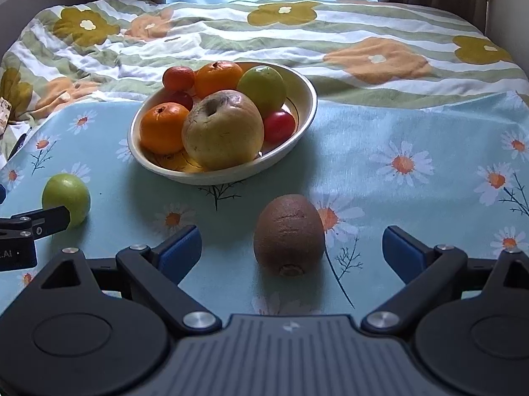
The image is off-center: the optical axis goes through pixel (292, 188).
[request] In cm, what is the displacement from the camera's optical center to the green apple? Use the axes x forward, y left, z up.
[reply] [23.0, 20.4, -4.0]
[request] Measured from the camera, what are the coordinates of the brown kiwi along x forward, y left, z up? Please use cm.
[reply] [20.0, 0.1, -5.1]
